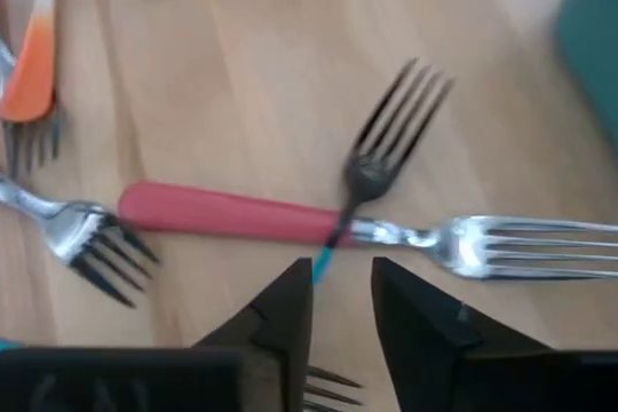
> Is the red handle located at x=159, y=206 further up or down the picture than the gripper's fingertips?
up
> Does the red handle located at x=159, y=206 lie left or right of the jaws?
left
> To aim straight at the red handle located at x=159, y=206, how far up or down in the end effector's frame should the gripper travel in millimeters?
up 3 mm
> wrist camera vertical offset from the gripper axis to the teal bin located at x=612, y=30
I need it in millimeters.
up 69 mm
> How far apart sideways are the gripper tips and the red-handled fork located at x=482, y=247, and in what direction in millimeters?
right 60 mm
